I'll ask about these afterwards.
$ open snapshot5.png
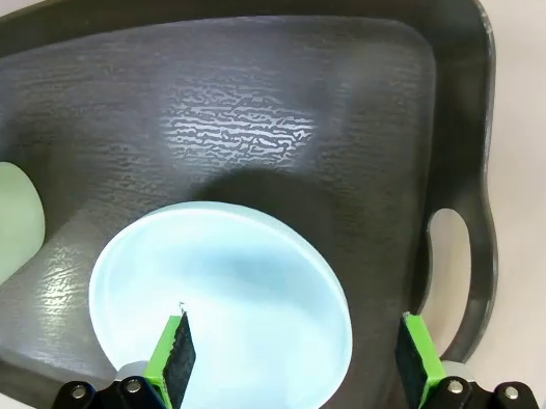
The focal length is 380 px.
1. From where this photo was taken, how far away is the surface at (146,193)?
approximately 18.5 centimetres
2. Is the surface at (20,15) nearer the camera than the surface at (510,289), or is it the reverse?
the surface at (20,15)
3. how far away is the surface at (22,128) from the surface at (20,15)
approximately 6.8 centimetres
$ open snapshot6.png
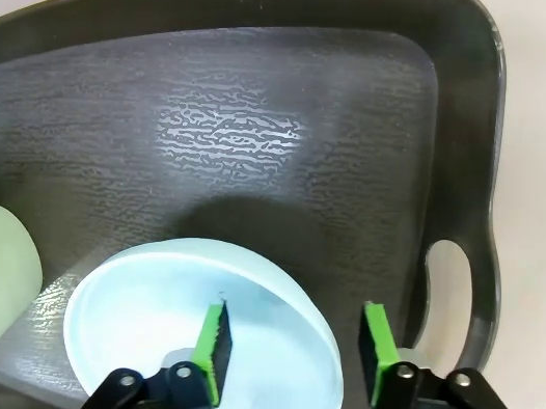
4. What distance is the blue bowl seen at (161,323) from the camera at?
approximately 15.9 centimetres
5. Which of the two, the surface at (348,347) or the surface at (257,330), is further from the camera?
the surface at (348,347)
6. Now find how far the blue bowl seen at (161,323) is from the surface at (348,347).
approximately 9.3 centimetres
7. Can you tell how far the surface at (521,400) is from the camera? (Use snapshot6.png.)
approximately 18.8 centimetres
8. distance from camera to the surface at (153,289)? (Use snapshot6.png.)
approximately 15.2 centimetres
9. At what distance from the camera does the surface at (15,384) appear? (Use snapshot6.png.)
approximately 23.8 centimetres
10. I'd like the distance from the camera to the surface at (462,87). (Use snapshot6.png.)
approximately 12.5 centimetres
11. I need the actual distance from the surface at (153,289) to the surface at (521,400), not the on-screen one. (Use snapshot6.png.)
approximately 23.8 centimetres
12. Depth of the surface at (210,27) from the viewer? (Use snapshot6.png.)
approximately 13.7 centimetres
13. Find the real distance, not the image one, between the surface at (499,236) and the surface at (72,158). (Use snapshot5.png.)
approximately 23.2 centimetres
